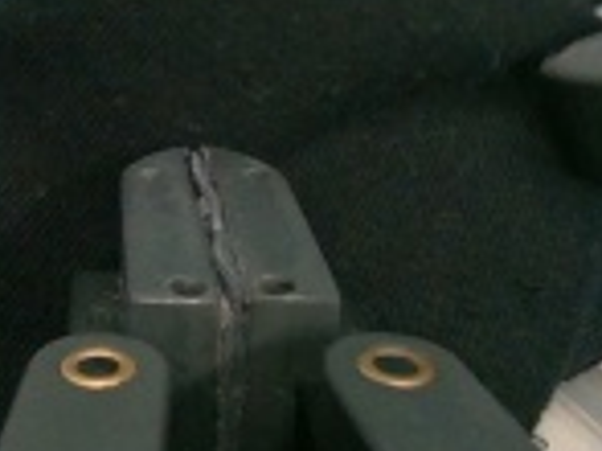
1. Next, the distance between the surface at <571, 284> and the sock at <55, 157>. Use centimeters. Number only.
6.1
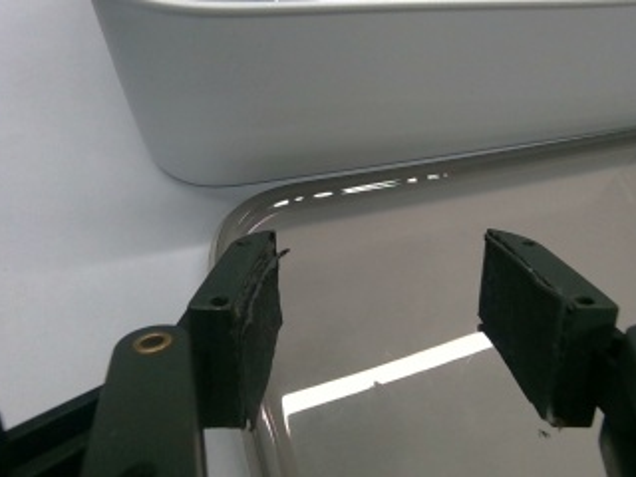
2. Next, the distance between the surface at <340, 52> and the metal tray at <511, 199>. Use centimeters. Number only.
10.7
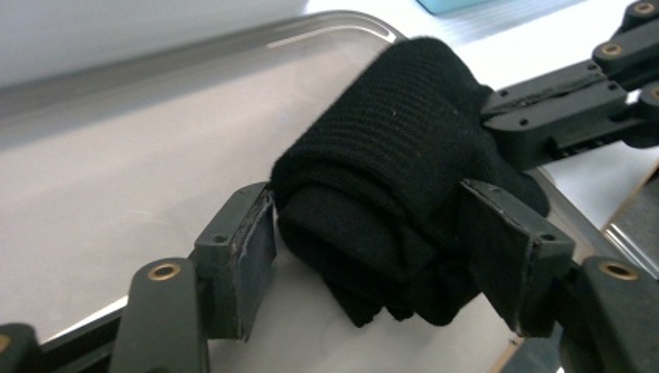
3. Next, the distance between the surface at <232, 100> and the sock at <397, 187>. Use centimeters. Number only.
8.5
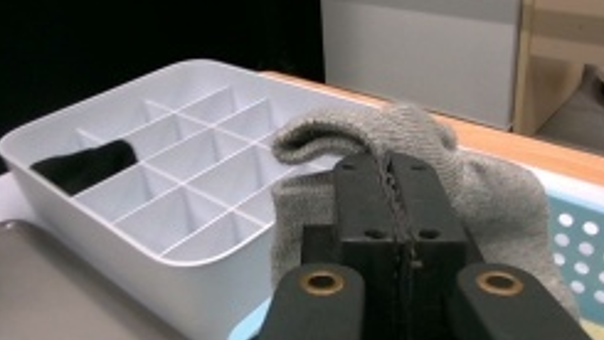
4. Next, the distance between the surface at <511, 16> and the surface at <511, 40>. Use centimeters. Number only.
7.1
